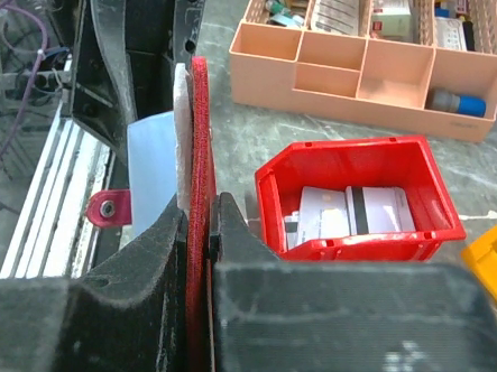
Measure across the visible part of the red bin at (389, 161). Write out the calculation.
Actual size ≈ 18.5 cm
Opposite edges: (260, 207), (449, 196)
Apparent size = √((449 − 260)² + (207 − 196)²) = 189 px
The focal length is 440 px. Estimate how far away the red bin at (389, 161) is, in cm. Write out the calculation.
Depth = focal length × actual size / apparent size = 440 × 18.5 / 189 = 43.1 cm
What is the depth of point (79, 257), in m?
0.48
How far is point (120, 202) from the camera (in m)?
0.21
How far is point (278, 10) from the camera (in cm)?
68.3
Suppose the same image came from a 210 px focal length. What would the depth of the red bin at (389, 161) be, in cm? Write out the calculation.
Depth = focal length × actual size / apparent size = 210 × 18.5 / 189 = 20.6 cm
